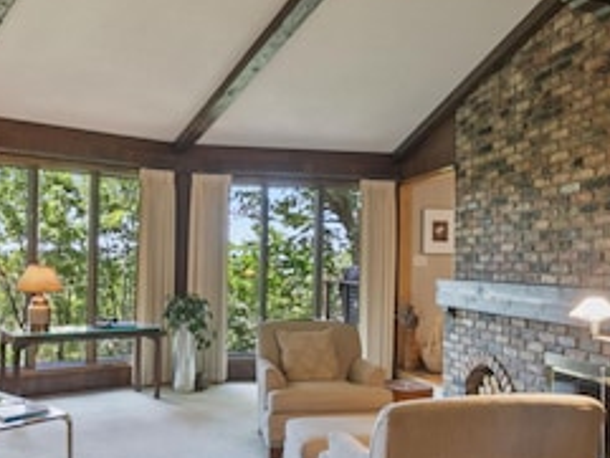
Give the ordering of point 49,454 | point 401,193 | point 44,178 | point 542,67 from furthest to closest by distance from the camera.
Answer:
point 401,193
point 44,178
point 542,67
point 49,454

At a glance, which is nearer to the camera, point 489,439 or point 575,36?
point 489,439

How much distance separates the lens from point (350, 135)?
7.23 meters

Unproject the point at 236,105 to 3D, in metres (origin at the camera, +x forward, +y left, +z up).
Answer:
(6.50, 0.67, 1.12)

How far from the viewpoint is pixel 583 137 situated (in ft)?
14.9

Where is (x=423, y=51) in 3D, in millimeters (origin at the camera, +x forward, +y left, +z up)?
(5794, -920, 1383)

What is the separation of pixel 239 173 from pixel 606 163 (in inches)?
155

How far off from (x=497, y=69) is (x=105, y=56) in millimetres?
3107

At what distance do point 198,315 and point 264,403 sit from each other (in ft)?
7.60

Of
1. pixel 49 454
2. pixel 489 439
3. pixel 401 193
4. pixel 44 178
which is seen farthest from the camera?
pixel 401 193

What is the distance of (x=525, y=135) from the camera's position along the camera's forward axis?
5.25 meters

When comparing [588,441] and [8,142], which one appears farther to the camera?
[8,142]

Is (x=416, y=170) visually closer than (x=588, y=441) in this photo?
No

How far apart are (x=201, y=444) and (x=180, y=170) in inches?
128

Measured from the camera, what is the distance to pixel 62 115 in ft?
20.1

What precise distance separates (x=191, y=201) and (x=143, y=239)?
66 centimetres

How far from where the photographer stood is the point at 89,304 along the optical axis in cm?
663

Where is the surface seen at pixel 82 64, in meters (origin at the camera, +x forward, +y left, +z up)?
(5.40, 1.76, 1.26)

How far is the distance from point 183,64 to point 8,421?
3.25 meters

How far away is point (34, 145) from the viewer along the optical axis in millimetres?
6130

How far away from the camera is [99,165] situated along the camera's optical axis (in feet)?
21.8

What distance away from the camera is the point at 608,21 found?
14.6 feet

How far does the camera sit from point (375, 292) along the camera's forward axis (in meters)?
7.53
